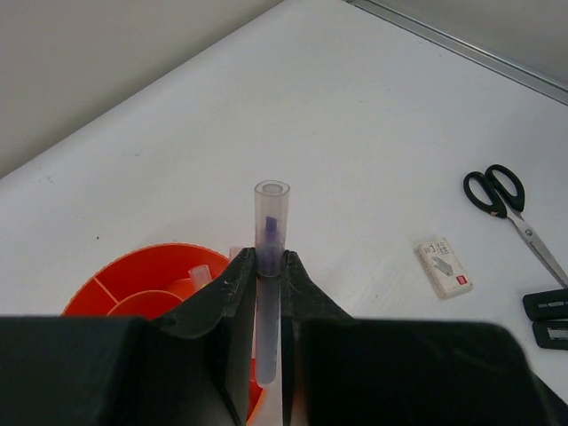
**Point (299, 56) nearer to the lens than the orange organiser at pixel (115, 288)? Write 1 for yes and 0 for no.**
0

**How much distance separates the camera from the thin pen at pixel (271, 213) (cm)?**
13.8 centimetres or so.

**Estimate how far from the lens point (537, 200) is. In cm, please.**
Somewhere near 38.7 centimetres.

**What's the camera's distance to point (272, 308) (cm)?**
15.7 centimetres or so.

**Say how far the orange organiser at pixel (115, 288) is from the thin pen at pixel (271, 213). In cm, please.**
About 17.7 centimetres apart.

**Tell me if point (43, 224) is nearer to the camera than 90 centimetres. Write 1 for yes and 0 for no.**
1

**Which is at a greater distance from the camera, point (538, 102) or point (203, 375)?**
Point (538, 102) lies farther out.

